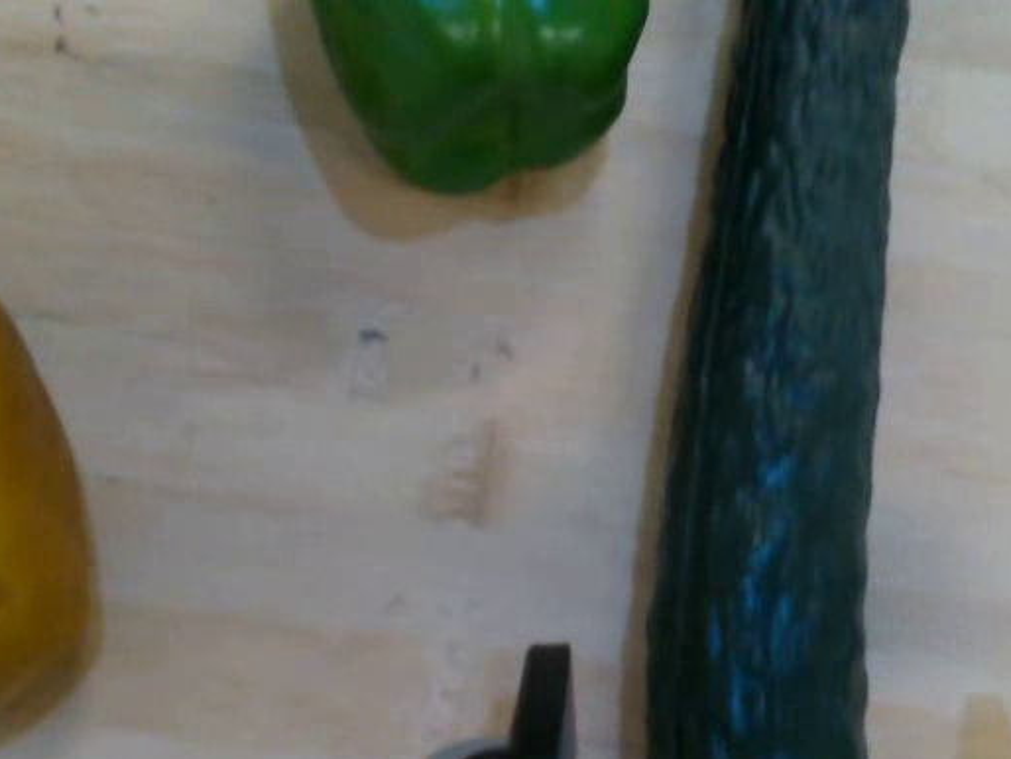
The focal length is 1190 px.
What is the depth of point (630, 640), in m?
0.24
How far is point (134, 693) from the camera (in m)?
0.23
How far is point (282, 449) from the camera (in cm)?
24.3
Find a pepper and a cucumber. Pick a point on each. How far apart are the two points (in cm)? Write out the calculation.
Pepper: at (473, 93), depth ≈ 21.0 cm
Cucumber: at (756, 758), depth ≈ 20.1 cm
Difference across the image ≈ 12.5 cm
Depth difference = 21.0 - 20.1 = 0.9 cm
Distance = √(difference across the image² + depth difference²) = √(12.5² + 0.9²) = 12.5 cm
